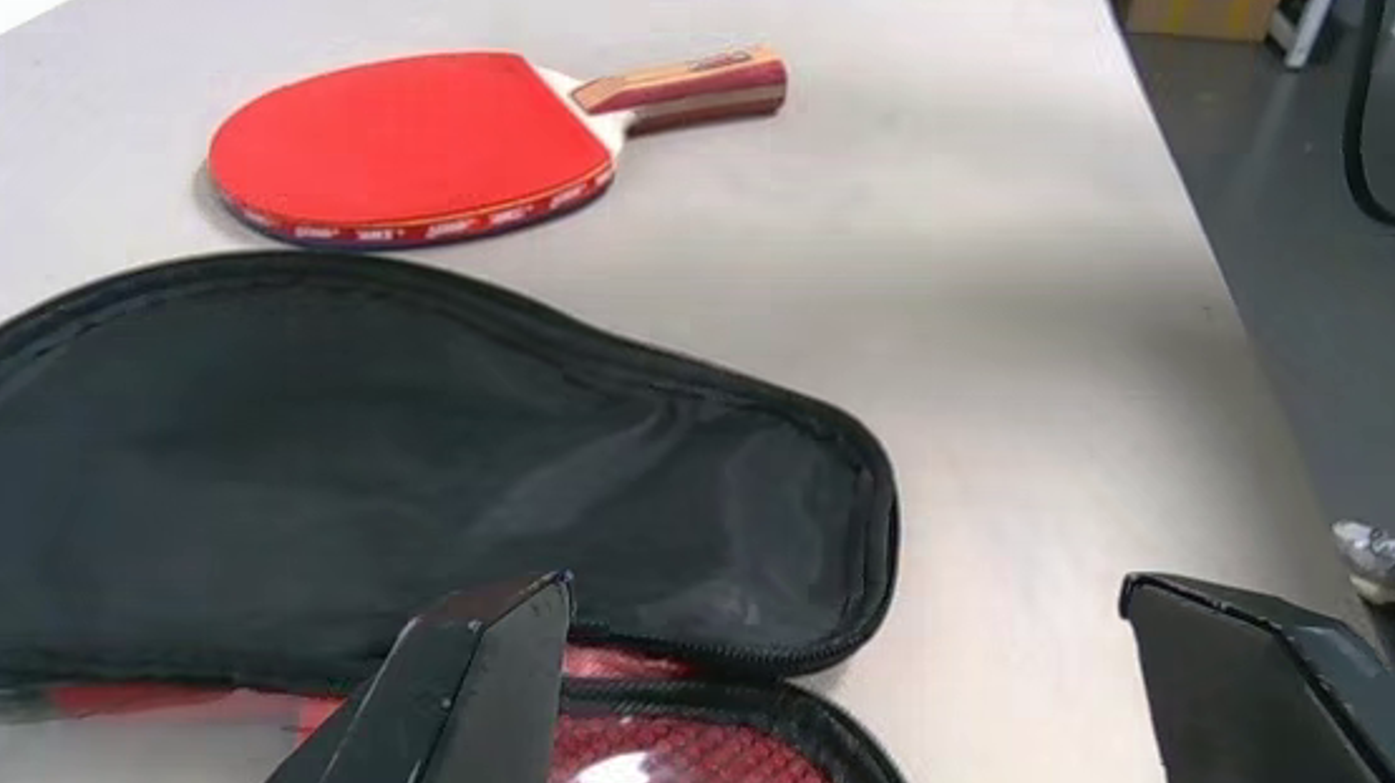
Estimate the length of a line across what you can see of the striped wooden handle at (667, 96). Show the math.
Actual size ≈ 9.7 cm
Edges: (588, 111), (786, 75)
Apparent size = √((786 - 588)² + (111 - 75)²) = 201 px
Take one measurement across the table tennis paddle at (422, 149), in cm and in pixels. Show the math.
Actual size ≈ 25.5 cm
Edges: (211, 174), (778, 108)
Apparent size = √((778 - 211)² + (174 - 108)²) = 571 px
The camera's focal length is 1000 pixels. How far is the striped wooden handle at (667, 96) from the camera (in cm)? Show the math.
Depth = focal length · actual size / apparent size = 1000 · 9.7 / 201 = 48.3 cm
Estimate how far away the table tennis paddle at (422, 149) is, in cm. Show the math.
Depth = focal length · actual size / apparent size = 1000 · 25.5 / 571 = 44.7 cm
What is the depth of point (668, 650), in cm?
21.0
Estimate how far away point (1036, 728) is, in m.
0.233
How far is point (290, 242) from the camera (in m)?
0.387
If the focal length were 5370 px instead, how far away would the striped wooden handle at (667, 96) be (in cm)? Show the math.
Depth = focal length · actual size / apparent size = 5370 · 9.7 / 201 = 259.1 cm
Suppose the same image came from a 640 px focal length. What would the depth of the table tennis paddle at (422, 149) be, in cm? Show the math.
Depth = focal length · actual size / apparent size = 640 · 25.5 / 571 = 28.6 cm
